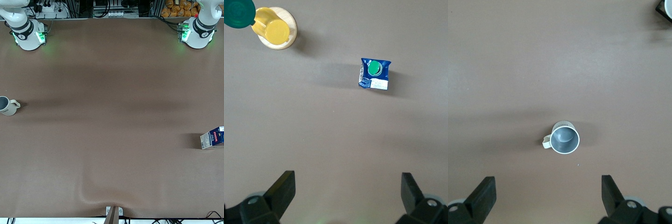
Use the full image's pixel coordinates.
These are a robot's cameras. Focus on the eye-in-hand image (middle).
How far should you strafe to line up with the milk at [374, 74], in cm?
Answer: 4.5 cm right
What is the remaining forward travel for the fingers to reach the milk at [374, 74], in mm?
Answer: ~266 mm
